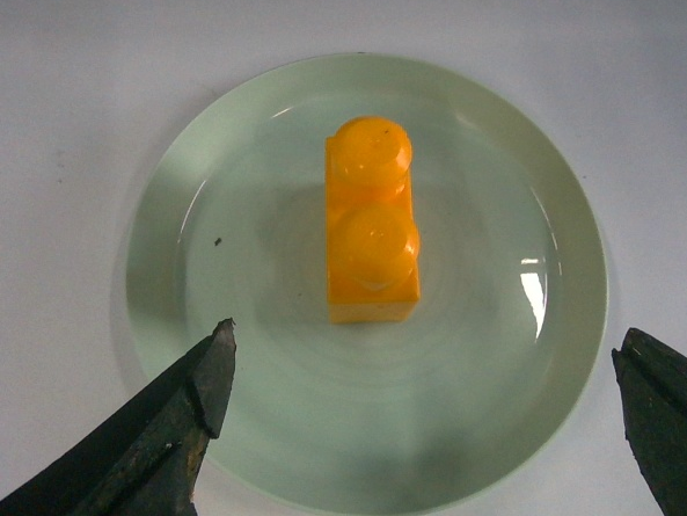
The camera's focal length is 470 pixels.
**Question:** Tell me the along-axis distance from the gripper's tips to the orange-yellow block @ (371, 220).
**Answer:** Something like 5.4 cm.

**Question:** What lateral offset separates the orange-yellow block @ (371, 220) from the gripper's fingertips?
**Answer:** My estimate is 1.1 cm left.

